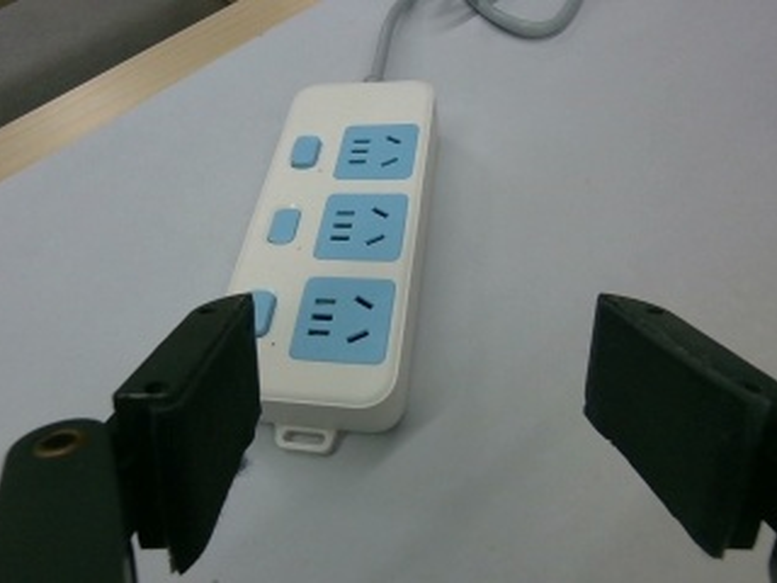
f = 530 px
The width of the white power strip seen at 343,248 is 7.1 centimetres.
